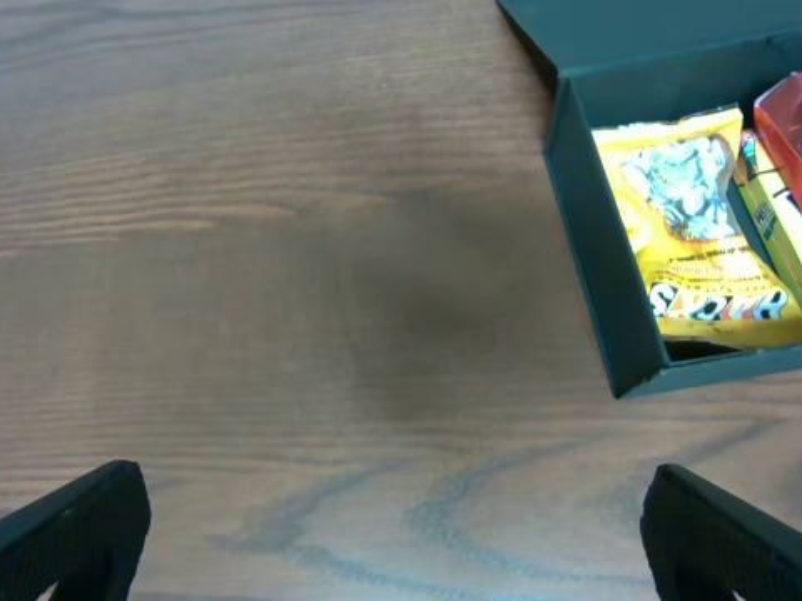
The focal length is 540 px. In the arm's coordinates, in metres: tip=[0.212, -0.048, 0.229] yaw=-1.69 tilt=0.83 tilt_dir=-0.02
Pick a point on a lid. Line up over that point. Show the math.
Lid: at (588, 32)
Going straight down, the gripper lands at: (433, 506)
Offset right in the picture ≈ 0.110 m
Offset up in the picture ≈ 0.285 m
Picture right, in the arm's axes = (cos(yaw), sin(yaw)) = (cos(-1.69), sin(-1.69)) = (-0.119, -0.993)
Picture up, in the arm's axes = (-sin(yaw), cos(yaw)) = (0.993, -0.119)
Move = offset right × picture right + offset up × picture up = 0.110 × (-0.119, -0.993) + 0.285 × (0.993, -0.119) = (0.270, -0.143) m
Target = tip + move = (0.212, -0.048) + (0.270, -0.143) = (0.482, -0.191) m
Length of the move = √(0.270² + (-0.143)²) = 0.306 m
Lined up already (within 0.02 m)? 0.306 ≥ 0.02, so no
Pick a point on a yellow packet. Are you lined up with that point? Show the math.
Yellow packet: at (722, 301)
Going straight down, the gripper lands at: (433, 506)
Offset right in the picture ≈ 0.167 m
Offset up in the picture ≈ 0.108 m
Picture right, in the arm's axes = (cos(yaw), sin(yaw)) = (cos(-1.69), sin(-1.69)) = (-0.119, -0.993)
Picture up, in the arm's axes = (-sin(yaw), cos(yaw)) = (0.993, -0.119)
Move = offset right × picture right + offset up × picture up = 0.167 × (-0.119, -0.993) + 0.108 × (0.993, -0.119) = (0.087, -0.179) m
Target = tip + move = (0.212, -0.048) + (0.087, -0.179) = (0.299, -0.227) m
Length of the move = √(0.087² + (-0.179)²) = 0.199 m
Lined up (within 0.02 m)? 0.199 ≥ 0.02, so no
